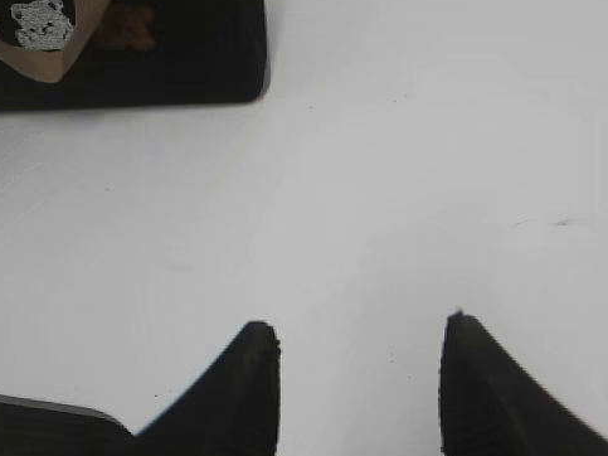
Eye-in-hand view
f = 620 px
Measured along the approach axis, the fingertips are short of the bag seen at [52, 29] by 0.310 metres.
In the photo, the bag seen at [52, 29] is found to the left of the gripper.
